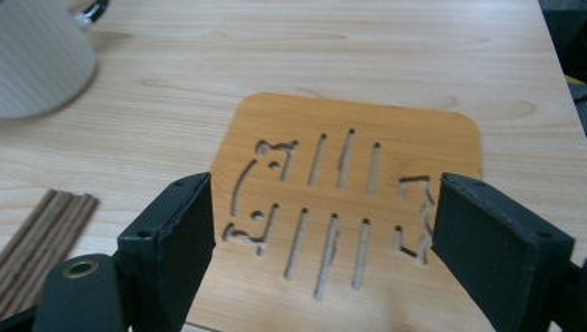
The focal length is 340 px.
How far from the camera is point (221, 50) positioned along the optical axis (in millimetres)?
254

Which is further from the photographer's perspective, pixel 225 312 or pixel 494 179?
pixel 494 179

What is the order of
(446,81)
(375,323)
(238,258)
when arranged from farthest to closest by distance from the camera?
(446,81)
(238,258)
(375,323)

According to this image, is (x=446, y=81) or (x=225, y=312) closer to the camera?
(x=225, y=312)

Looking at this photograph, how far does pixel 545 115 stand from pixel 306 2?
0.629 feet

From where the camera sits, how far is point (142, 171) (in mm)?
196

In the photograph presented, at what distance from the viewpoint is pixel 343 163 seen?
0.18 m

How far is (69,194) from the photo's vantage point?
188 millimetres

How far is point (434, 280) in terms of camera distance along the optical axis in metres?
0.14

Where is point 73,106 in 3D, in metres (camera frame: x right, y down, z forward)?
(-0.155, -0.042, 0.236)

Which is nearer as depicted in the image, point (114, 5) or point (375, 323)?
point (375, 323)

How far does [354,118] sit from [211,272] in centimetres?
11.5

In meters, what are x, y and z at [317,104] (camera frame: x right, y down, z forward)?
(0.015, -0.037, 0.207)

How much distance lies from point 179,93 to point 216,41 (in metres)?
0.06

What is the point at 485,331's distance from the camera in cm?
13.0

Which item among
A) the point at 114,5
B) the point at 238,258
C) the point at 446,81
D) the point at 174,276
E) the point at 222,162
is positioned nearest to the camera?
the point at 174,276

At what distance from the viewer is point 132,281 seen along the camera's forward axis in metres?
0.07

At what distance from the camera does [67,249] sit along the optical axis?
0.557 ft

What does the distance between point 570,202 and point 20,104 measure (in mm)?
320

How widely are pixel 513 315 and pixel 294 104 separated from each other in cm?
16.3

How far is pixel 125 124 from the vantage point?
22.0 cm

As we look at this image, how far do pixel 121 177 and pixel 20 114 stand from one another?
97 millimetres

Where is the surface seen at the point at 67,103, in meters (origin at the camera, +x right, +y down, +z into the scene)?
(-0.160, -0.044, 0.237)
